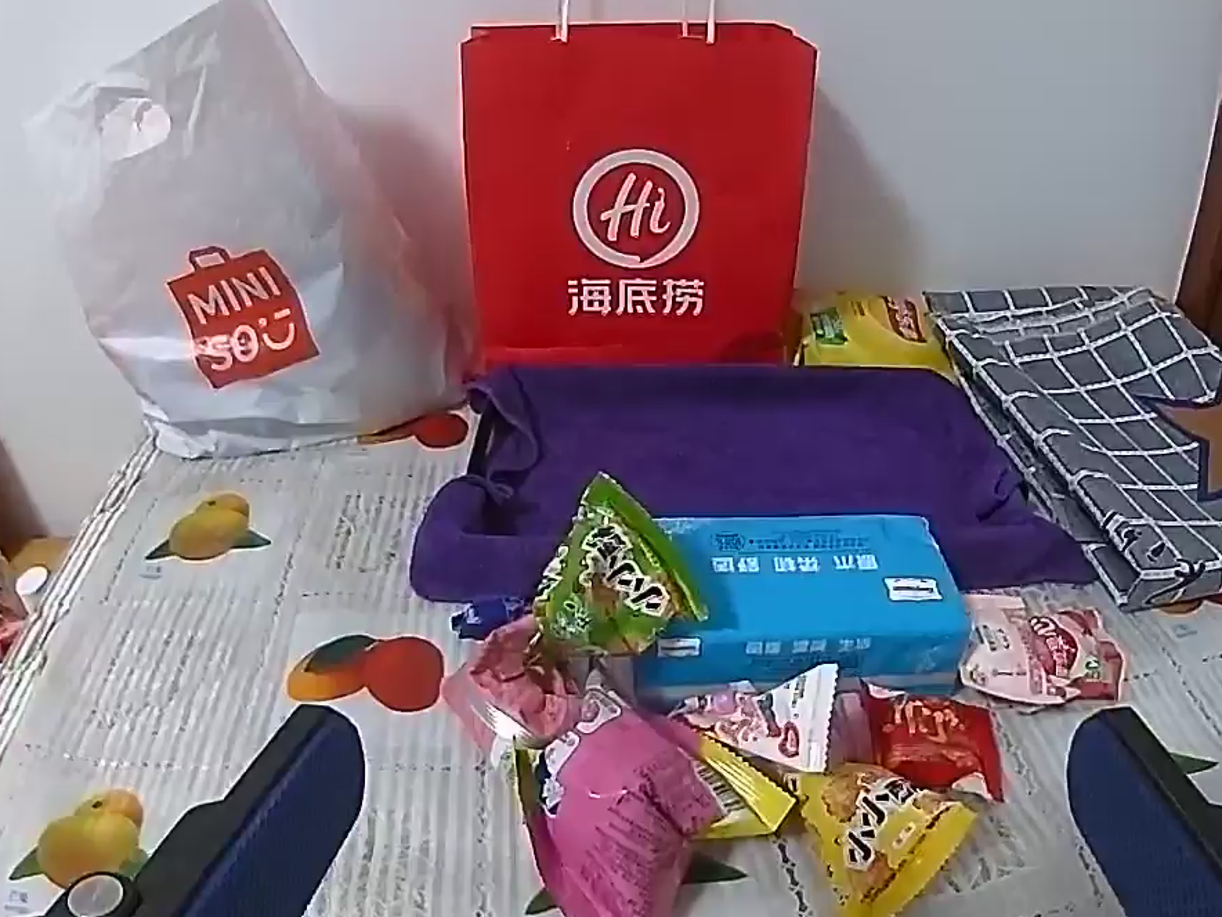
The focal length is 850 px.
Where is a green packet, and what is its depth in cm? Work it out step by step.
Position in the image: (617, 577)
Edges: (569, 528), (639, 653)
Apparent size = sqrt((639 - 569)**2 + (653 - 528)**2) = 143 px
Real size ~ 5.9 cm
Depth = focal length * real size / apparent size = 850 * 5.9 / 143 = 35.1 cm
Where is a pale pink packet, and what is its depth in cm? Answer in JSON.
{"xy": [1045, 653], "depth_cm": 40.9}
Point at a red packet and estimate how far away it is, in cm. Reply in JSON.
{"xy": [935, 736], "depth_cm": 35.7}
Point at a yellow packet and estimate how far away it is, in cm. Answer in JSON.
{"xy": [866, 335], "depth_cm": 66.6}
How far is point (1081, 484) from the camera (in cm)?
49.7
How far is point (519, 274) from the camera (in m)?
0.573
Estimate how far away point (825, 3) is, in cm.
59.1
